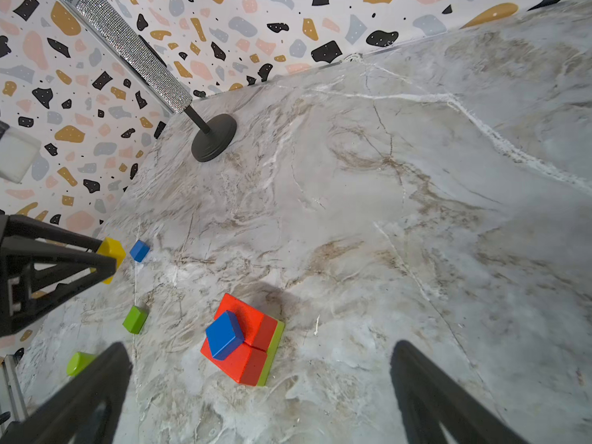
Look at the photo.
To fit around the blue cube located at column 225, row 335, the fingers should spread 0.034 meters.
The camera sees the blue cube located at column 225, row 335 at a depth of 0.254 meters.
